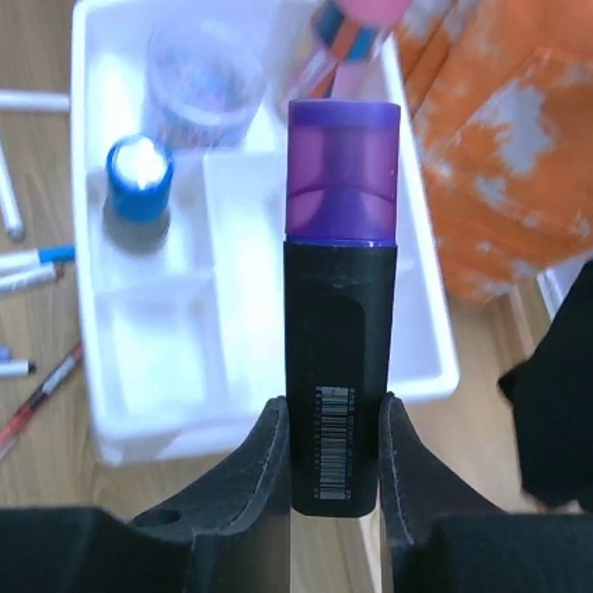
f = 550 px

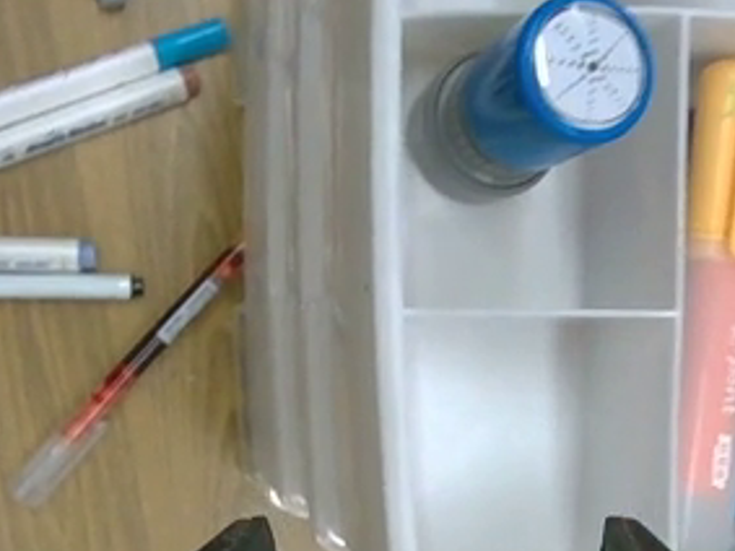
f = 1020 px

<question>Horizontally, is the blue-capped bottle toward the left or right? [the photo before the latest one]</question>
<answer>left</answer>
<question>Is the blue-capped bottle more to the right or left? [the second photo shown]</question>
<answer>right</answer>
